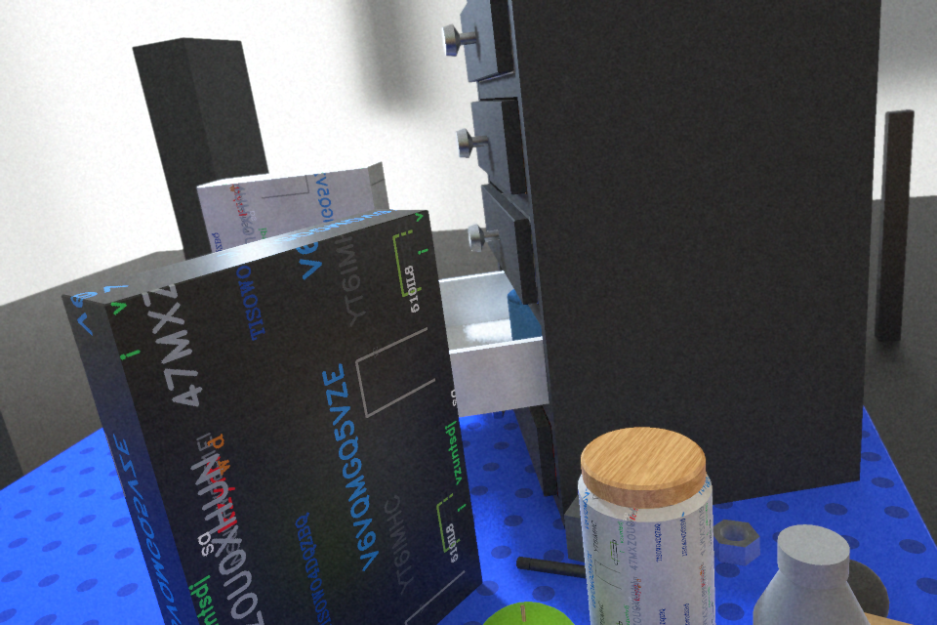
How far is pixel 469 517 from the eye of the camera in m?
0.53

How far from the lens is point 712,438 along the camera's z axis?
58.6 centimetres

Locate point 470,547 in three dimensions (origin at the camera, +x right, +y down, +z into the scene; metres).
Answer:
(0.002, 0.179, 0.530)

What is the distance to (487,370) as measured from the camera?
1.902 ft

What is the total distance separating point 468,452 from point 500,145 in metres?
0.34

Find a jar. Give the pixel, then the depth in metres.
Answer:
[647,529], 0.384 metres

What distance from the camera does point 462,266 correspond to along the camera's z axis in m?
4.21

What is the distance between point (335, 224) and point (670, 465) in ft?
0.83

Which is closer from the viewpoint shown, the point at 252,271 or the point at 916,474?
the point at 252,271

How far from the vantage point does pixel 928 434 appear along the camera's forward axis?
1.79m

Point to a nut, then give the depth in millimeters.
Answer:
(736, 542), 528 millimeters

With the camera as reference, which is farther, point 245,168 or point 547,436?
point 245,168

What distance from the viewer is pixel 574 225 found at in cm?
52.3

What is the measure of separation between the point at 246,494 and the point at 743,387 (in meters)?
0.40

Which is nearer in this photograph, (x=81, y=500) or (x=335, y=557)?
(x=335, y=557)

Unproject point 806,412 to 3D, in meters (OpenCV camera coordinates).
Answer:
(0.285, 0.084, 0.587)

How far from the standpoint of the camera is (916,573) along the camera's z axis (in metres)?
0.50

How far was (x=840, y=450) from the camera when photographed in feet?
1.97

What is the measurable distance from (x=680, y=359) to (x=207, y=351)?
1.214 ft
